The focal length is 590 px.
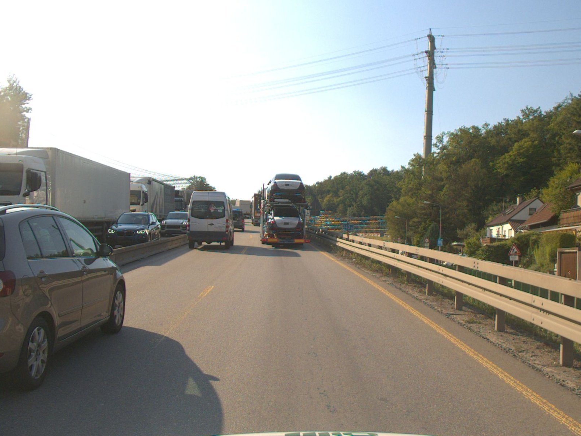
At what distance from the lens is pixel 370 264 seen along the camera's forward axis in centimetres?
1821

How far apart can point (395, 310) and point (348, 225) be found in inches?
603

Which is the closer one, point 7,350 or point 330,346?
point 7,350

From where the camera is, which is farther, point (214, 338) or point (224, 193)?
point (224, 193)

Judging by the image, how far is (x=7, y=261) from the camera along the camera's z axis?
185 inches

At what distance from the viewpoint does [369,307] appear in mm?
10046

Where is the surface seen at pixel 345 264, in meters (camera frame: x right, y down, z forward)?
(1.84, 1.48, 19.53)

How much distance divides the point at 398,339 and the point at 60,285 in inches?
159

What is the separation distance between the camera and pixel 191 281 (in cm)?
1378

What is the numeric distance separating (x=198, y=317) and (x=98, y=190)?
2286 centimetres

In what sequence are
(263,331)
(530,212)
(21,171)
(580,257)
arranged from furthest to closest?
(530,212) > (580,257) > (21,171) > (263,331)

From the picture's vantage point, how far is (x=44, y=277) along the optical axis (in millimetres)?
5235

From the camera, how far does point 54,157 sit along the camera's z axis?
23.8 m

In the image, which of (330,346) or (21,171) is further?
(21,171)

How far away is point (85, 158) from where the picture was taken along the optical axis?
27858 millimetres

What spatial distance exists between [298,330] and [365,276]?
786 cm

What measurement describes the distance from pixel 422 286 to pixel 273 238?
1686cm

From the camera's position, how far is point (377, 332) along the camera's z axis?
25.8 feet

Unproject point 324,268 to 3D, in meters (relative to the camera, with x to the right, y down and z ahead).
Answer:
(1.02, 1.47, 17.83)

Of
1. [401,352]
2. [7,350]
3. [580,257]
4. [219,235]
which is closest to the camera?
[7,350]

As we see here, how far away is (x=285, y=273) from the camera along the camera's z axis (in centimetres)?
1602

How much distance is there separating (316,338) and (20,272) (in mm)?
3756

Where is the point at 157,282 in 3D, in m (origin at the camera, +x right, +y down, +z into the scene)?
(-3.05, 1.41, 13.57)
